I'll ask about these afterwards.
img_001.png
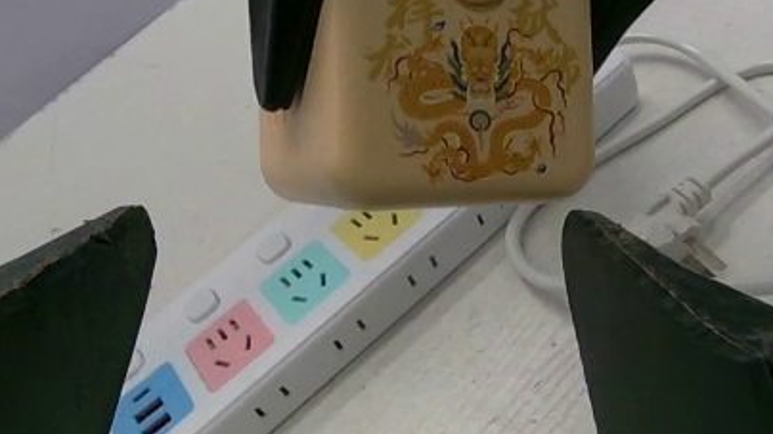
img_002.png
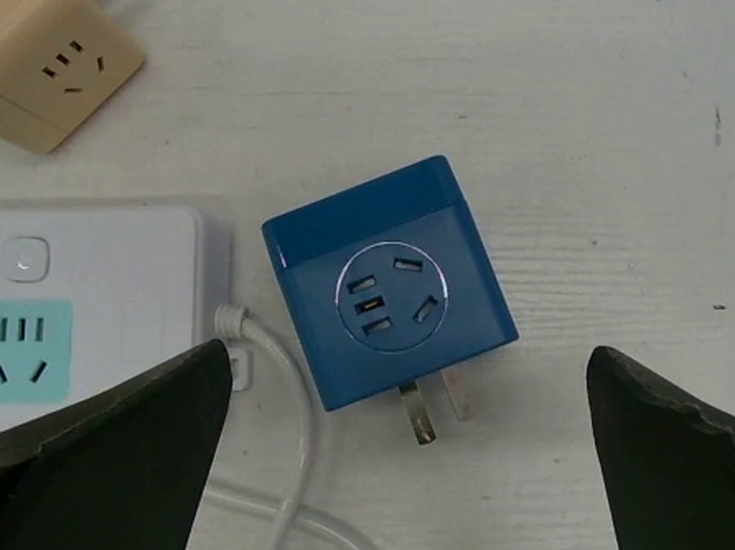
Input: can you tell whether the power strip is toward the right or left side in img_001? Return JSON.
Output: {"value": "left"}
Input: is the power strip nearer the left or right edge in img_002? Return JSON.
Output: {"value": "left"}
